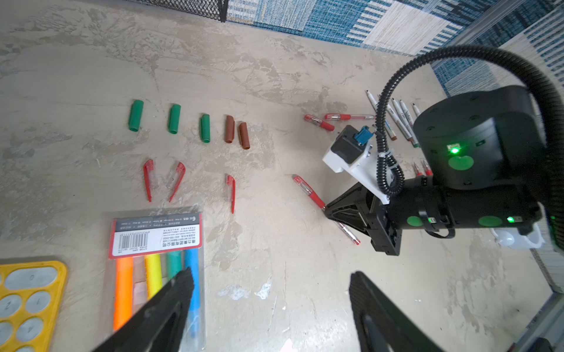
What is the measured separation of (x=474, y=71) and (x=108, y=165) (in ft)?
3.133

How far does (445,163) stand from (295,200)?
0.628 feet

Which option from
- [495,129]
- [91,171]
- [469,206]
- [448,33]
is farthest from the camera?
[448,33]

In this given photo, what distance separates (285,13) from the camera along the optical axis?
0.443 metres

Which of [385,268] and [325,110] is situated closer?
[385,268]

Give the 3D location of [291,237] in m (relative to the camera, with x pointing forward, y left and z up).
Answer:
(0.293, -0.028, -0.092)

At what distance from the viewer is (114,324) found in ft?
0.630

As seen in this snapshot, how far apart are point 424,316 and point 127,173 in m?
0.498

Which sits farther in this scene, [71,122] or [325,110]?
[325,110]

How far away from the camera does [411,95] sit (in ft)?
1.847

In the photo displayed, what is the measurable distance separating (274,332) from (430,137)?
0.863ft

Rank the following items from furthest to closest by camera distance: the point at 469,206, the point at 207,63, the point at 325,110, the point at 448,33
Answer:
the point at 448,33
the point at 325,110
the point at 207,63
the point at 469,206

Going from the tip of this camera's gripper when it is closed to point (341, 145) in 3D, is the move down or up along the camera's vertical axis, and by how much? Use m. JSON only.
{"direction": "up", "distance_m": 0.079}

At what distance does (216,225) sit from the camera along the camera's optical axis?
26.2 centimetres

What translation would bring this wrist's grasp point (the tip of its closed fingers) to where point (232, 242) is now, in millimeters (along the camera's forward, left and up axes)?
(167, 54, -38)

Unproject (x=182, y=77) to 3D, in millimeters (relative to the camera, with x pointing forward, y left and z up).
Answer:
(321, 146, 143)

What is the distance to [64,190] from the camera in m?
0.220

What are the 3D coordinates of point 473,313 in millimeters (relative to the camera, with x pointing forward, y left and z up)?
(370, -377, -250)

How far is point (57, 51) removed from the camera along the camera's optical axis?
0.268 metres

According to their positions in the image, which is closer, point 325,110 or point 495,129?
point 495,129

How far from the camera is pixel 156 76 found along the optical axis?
1.004ft

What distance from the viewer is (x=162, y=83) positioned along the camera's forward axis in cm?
30.5

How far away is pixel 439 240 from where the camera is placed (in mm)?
404

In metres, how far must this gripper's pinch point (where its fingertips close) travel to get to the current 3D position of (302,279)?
0.209

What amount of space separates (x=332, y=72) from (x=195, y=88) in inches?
12.45

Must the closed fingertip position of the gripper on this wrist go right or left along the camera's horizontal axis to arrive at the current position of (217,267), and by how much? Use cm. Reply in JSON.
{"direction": "left", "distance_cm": 6.9}

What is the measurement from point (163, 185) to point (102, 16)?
282mm
